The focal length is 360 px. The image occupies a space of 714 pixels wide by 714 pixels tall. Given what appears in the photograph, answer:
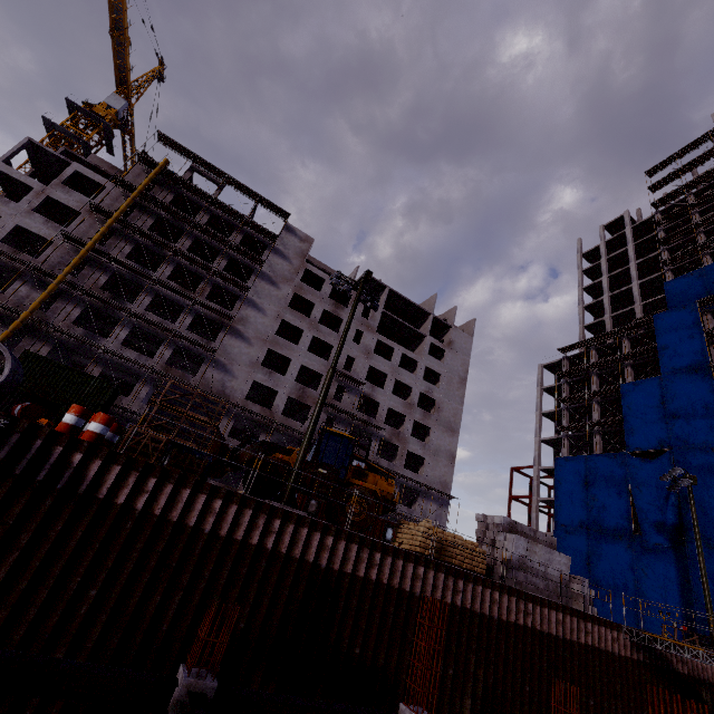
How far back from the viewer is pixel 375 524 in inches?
1180

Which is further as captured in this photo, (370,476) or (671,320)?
(671,320)

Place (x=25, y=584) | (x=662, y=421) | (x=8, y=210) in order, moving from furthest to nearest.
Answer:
(x=662, y=421)
(x=8, y=210)
(x=25, y=584)

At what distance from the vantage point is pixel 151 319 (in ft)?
106

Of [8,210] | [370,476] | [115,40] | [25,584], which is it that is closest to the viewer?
[25,584]

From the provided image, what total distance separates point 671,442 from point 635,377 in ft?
42.2

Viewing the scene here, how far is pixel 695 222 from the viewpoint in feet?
152

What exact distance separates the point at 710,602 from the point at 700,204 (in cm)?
5024

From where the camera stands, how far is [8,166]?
106 ft

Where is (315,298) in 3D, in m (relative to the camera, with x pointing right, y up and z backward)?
(-5.12, 7.17, -43.69)

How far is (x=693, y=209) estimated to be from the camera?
161ft

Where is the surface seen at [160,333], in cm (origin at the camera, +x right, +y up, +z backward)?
(-1879, 229, -3406)

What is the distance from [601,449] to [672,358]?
12.3 metres

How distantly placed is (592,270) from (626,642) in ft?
194

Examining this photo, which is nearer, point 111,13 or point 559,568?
point 559,568

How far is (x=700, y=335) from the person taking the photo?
36.2m

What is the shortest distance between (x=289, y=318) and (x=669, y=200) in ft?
191

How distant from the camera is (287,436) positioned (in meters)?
37.0

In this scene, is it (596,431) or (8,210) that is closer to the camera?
(8,210)

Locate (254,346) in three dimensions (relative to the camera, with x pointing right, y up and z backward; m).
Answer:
(-10.90, 1.13, -38.12)

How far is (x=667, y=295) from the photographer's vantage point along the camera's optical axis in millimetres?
45094

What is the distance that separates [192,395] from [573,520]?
42409 mm

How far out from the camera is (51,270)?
31297 millimetres
